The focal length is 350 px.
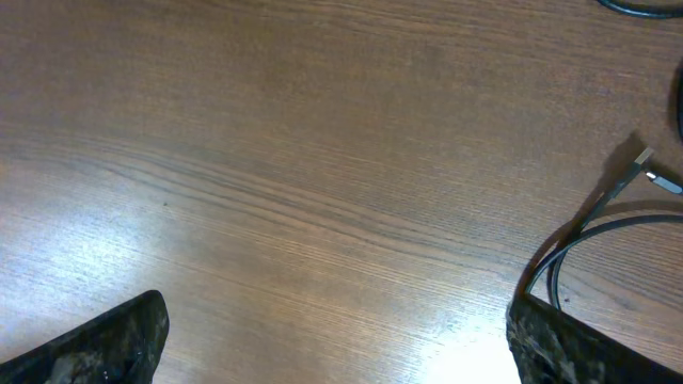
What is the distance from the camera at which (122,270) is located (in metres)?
0.349

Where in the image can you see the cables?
(599, 230)

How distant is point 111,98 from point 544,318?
0.374 m

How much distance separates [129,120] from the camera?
1.056 feet

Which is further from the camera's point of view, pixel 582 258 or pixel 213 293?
pixel 213 293

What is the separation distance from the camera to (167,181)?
325 mm

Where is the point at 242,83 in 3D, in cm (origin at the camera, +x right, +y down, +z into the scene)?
(-8.3, -9.2, 29.7)

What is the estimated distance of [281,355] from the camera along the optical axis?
0.331 meters

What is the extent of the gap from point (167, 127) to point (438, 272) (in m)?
0.273

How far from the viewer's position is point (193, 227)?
32.7 cm

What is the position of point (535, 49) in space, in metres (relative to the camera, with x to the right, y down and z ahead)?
(0.145, -0.104, 0.254)

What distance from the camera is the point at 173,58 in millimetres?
305

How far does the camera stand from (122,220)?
0.340 meters

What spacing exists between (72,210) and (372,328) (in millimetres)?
321

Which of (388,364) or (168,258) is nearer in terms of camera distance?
(388,364)

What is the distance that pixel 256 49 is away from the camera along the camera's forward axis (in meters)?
0.291

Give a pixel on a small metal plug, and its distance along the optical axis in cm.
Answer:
(644,160), 25.1 cm

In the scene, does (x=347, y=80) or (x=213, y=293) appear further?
(x=213, y=293)

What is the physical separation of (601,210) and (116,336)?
1.021ft
